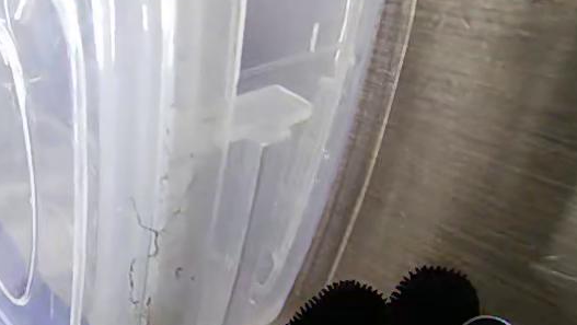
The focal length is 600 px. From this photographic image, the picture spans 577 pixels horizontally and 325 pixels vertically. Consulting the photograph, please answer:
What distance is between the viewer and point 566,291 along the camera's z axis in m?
0.124

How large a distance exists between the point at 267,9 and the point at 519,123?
6.0cm

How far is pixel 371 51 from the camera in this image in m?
0.139

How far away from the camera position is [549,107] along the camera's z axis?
118 millimetres

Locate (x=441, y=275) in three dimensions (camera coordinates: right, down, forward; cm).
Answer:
(2.9, 2.3, 12.7)

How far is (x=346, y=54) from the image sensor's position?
0.137 m

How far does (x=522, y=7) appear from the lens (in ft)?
0.383

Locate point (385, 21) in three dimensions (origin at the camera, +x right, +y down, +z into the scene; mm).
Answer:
(19, -29, 135)

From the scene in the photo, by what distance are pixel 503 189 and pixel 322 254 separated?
53 mm

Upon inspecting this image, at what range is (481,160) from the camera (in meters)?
0.129

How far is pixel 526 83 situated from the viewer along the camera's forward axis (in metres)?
0.119

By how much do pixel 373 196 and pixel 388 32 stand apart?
1.48 inches

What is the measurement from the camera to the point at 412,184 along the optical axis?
0.141m

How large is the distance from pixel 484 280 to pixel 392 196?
2.6 cm

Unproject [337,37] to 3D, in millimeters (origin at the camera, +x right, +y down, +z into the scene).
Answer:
(9, -26, 137)

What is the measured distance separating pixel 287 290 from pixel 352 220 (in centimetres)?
2.7

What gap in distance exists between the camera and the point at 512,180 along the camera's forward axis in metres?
0.126
